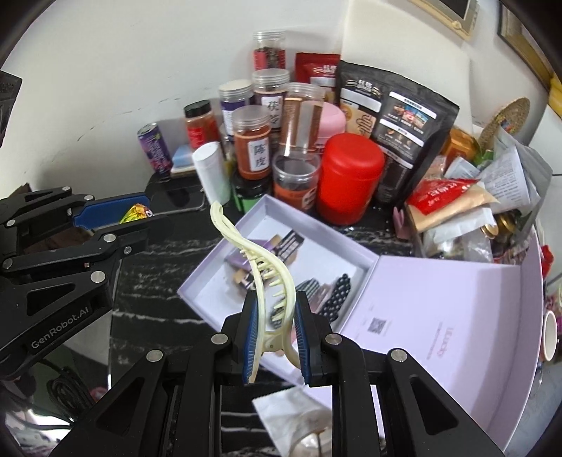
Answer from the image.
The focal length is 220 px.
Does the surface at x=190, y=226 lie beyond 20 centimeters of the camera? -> yes
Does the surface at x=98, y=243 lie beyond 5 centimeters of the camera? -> yes
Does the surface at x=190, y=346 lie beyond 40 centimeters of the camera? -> no
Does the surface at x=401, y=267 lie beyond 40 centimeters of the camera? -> no
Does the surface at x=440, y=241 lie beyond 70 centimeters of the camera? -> no
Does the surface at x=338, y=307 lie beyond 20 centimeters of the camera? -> yes
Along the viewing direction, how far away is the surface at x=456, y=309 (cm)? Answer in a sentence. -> The range from the camera to the surface at x=456, y=309 is 16.8 centimeters.
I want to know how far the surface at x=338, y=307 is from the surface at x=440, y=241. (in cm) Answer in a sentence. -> The estimated distance from the surface at x=440, y=241 to the surface at x=338, y=307 is 21.7 centimeters.
